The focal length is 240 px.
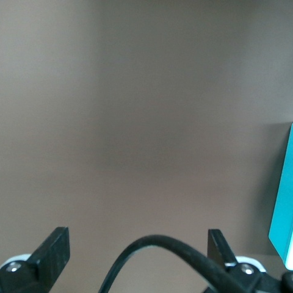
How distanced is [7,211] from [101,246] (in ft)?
0.74

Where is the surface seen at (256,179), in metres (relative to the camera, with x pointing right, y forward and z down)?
(0.237, 0.500, 0.071)

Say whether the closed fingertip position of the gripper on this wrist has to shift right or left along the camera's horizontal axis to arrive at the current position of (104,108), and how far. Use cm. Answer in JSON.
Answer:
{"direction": "left", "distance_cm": 8.1}

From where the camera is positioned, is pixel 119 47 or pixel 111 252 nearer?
pixel 119 47

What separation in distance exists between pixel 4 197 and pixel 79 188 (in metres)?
0.17

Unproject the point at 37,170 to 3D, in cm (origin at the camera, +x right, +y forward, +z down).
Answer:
(-23.6, 52.0, 5.2)

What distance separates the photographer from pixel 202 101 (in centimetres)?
47.5

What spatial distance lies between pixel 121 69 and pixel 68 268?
47.2cm

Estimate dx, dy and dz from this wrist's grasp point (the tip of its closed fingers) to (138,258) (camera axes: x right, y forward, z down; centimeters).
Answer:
(-1.5, 38.2, 20.0)

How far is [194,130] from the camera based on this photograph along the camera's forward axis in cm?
48.7

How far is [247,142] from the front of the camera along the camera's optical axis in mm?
486

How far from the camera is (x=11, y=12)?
0.46 m

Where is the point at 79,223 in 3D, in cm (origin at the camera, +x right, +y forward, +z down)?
(-15.1, 53.9, 17.4)

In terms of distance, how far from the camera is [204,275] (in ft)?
0.23

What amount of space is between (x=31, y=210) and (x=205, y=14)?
550 millimetres

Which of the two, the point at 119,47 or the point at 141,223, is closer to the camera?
the point at 119,47

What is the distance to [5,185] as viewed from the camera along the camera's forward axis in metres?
0.53

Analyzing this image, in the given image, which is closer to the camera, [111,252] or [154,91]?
[154,91]

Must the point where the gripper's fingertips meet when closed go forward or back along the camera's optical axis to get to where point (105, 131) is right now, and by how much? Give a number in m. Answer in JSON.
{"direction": "forward", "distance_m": 0.332}

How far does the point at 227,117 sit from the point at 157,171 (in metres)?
0.18

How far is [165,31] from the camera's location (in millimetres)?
453

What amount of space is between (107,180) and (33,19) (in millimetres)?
351

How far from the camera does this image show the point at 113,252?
54.9cm

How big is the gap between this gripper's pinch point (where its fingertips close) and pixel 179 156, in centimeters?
34.5

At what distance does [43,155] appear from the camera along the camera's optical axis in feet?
1.68
